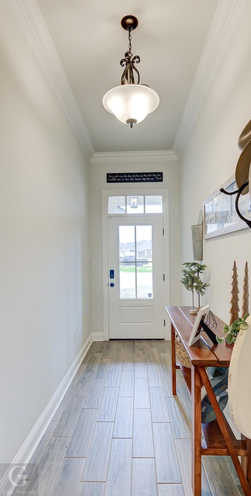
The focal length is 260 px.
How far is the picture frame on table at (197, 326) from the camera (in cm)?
149.1
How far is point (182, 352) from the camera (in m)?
2.178
